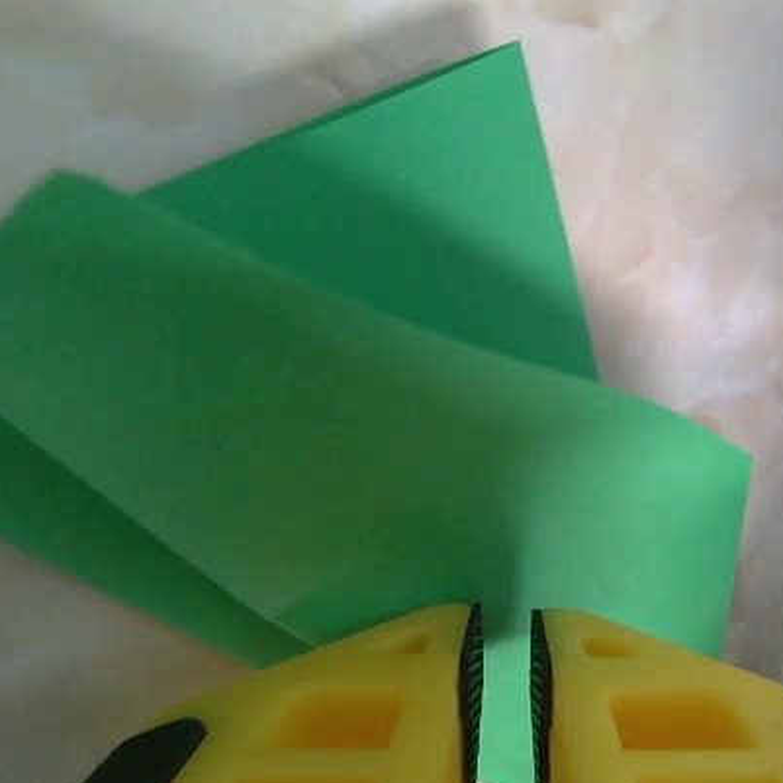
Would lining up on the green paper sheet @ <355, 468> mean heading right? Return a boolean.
False
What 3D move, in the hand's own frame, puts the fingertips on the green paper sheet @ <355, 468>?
Left by 0.018 m, up by 0.022 m, forward by 0.005 m
